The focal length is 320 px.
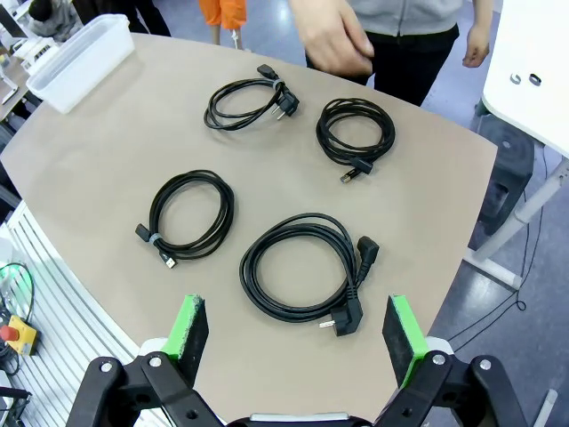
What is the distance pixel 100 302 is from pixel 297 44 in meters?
2.174

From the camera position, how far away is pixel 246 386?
1.248 ft

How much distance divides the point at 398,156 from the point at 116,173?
0.528 m

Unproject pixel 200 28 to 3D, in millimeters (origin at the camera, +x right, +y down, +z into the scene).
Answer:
(-756, -1688, 2408)

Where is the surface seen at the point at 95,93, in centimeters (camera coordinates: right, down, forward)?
(-52.4, -35.0, 72.6)

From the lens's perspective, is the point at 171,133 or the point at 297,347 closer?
the point at 297,347

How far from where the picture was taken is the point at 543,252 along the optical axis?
1190 mm

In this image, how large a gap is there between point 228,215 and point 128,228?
19.1 centimetres

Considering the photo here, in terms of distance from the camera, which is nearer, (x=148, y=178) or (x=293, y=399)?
(x=293, y=399)

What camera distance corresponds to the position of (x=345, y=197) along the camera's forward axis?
47.9 centimetres

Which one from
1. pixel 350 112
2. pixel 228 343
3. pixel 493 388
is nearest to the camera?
pixel 493 388

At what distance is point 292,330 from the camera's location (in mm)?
406

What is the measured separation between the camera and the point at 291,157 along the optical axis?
20.66 inches

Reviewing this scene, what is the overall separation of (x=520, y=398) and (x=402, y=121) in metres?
1.285

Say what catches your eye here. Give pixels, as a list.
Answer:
- cables (252,271)

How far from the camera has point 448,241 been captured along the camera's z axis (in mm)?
425

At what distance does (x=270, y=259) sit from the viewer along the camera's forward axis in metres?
0.453

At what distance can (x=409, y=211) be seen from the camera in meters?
0.453
